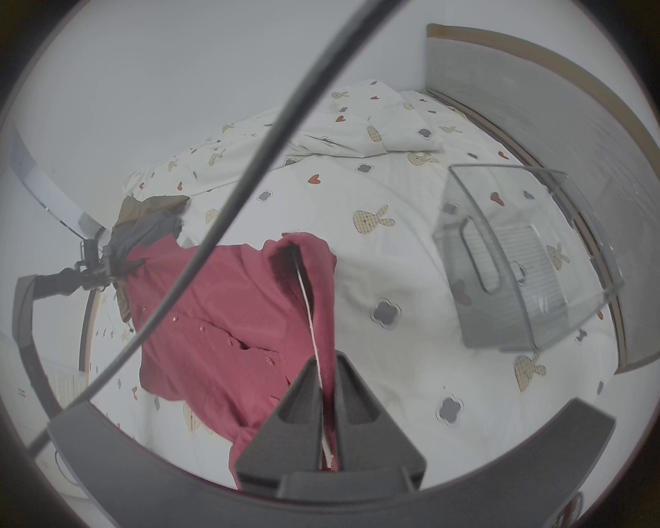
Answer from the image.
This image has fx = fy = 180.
The spot at (x=326, y=221) and the spot at (x=378, y=114) differ in depth, and the closer of them is the spot at (x=326, y=221).
In the depth comparison of the spot at (x=437, y=124) and the spot at (x=397, y=249), the closer one is the spot at (x=397, y=249).
Seen from the camera, of the spot at (x=204, y=159) and the spot at (x=293, y=188) the further one is the spot at (x=204, y=159).
